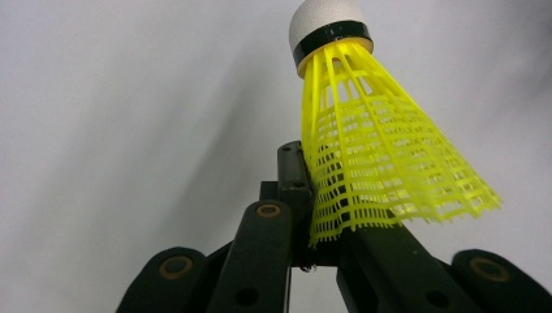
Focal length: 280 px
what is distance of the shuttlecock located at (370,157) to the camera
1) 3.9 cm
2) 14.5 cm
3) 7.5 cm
3
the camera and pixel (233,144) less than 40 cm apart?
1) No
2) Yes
2
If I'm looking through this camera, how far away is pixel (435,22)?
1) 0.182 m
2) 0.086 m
1
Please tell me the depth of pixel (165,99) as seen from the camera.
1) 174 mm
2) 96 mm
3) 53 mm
1
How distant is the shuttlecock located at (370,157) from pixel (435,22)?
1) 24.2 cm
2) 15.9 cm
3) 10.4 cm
2
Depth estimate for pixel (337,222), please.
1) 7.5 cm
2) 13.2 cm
1
